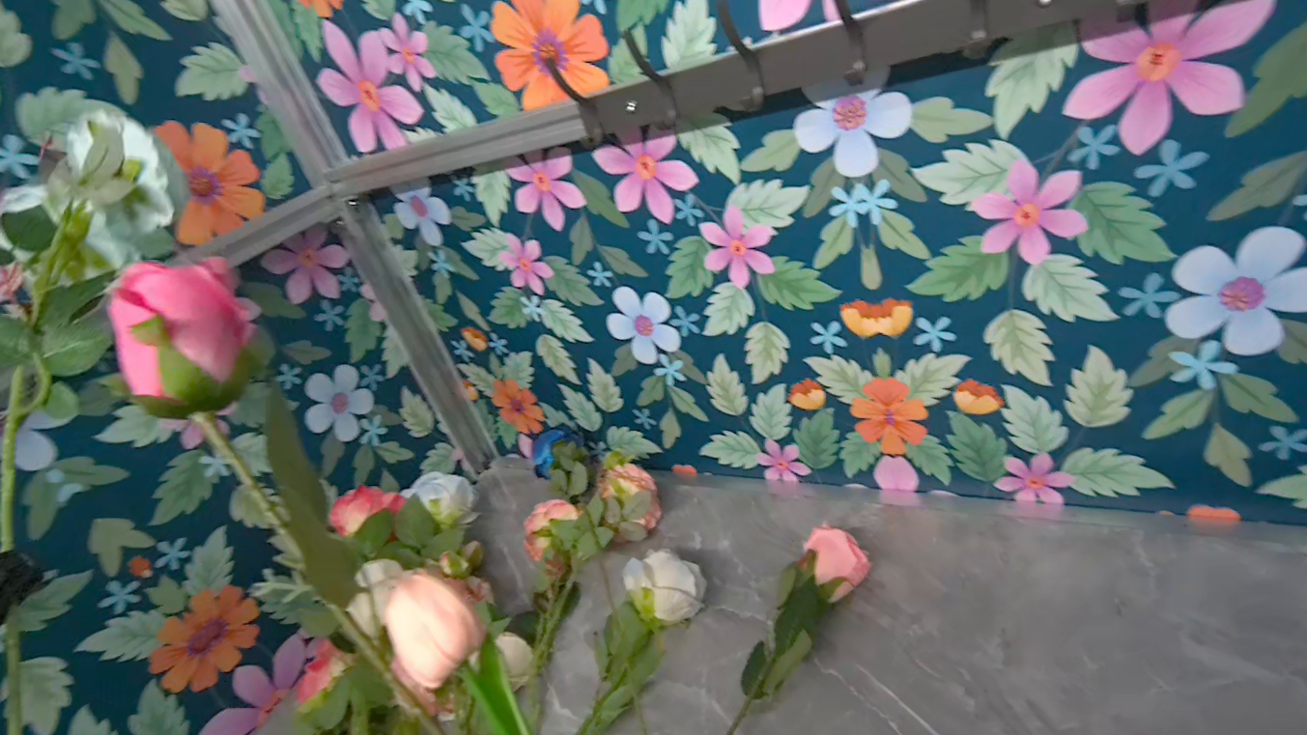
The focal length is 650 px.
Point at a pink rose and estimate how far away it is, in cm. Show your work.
Position in the image: (437, 633)
Edges: (392, 592), (461, 663)
Apparent size = sqrt((461 - 392)^2 + (663 - 592)^2) = 99 px
Real size: about 3.7 cm
Depth = focal length * real size / apparent size = 650 * 3.7 / 99 = 24.3 cm
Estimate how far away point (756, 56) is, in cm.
45.8
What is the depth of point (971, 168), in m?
0.467
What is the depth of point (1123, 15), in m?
0.349
